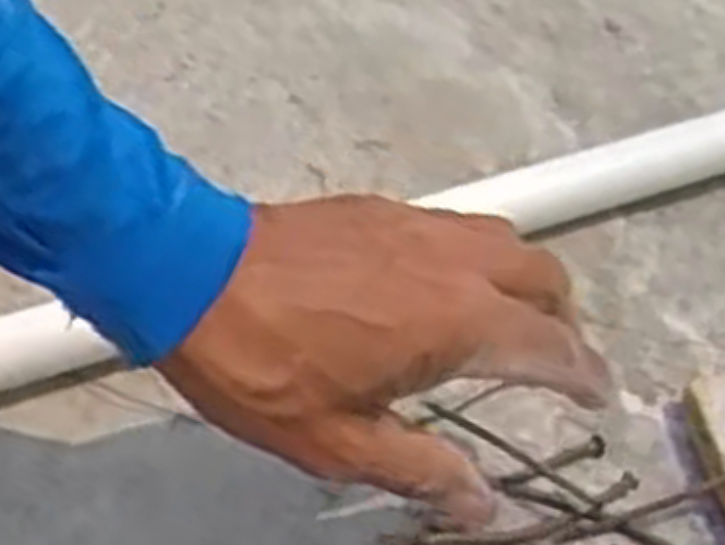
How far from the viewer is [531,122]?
26.62 inches

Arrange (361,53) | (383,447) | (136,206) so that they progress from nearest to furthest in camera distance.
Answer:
(136,206)
(383,447)
(361,53)

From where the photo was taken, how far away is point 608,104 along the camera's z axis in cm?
69.1

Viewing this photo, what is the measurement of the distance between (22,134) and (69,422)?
0.195 meters

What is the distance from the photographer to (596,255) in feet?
2.084

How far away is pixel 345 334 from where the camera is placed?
41.9 centimetres

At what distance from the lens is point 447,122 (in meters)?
0.670

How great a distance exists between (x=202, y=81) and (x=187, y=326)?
29.1 cm

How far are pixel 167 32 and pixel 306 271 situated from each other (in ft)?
0.993

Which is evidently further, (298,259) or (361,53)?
(361,53)

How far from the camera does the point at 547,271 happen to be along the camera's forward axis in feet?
1.547

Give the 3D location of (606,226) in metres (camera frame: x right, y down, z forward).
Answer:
(0.102, -0.019, 0.643)

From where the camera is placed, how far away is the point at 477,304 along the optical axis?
433mm

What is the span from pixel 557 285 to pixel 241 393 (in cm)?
11.4

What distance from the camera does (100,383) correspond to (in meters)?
0.560

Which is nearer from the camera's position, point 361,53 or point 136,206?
point 136,206

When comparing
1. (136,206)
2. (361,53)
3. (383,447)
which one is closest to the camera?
(136,206)

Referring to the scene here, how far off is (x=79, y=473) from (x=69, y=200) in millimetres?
169

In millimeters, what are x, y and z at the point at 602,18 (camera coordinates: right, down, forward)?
(114, -120, 732)

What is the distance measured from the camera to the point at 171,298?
406mm

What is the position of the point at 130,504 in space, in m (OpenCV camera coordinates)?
(-0.081, 0.081, 0.530)

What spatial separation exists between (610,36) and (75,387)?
317 millimetres
